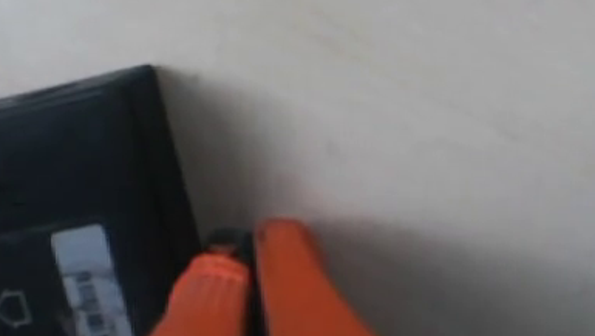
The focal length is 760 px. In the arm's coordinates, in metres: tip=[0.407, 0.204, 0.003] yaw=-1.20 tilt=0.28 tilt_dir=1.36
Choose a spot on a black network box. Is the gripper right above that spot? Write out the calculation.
Black network box: pixel (20, 231)
Where the gripper would land: (281, 244)
Error right in the picture ≈ -0.036 m
Error up in the picture ≈ 0.011 m
Picture right, in the arm's axes = (cos(yaw), sin(yaw)) = (cos(-1.20), sin(-1.20)) = (0.362, -0.932)
Picture up, in the arm's axes = (-sin(yaw), cos(yaw)) = (0.932, 0.362)
Move = error right × picture right + error up × picture up = -0.036 × (0.362, -0.932) + 0.011 × (0.932, 0.362) = (-0.003, 0.038) m
Goal = tip + move = (0.407, 0.204) + (-0.003, 0.038) = (0.404, 0.242) m
Length of the move = √((-0.003)² + 0.038²) = 0.038 m
Lined up (within 0.02 m)? 0.038 ≥ 0.02, so no
